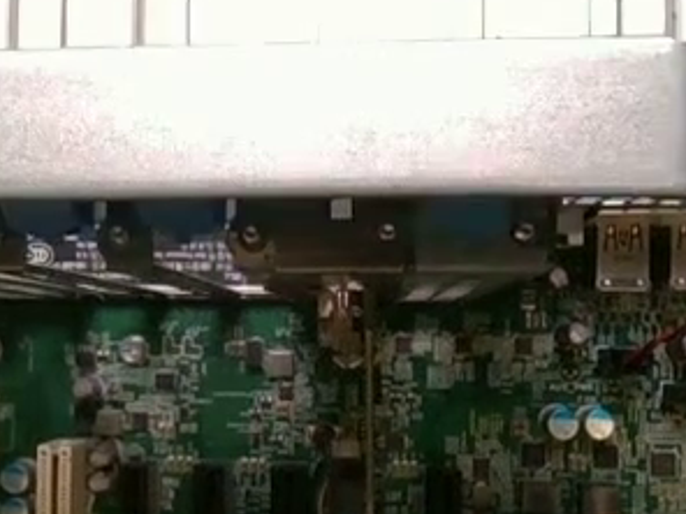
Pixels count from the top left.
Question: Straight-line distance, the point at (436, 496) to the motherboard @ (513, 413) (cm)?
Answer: Just about 3.0 cm.

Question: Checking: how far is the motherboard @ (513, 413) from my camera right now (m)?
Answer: Its depth is about 0.243 m.

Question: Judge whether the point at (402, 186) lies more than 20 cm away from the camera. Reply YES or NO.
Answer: NO

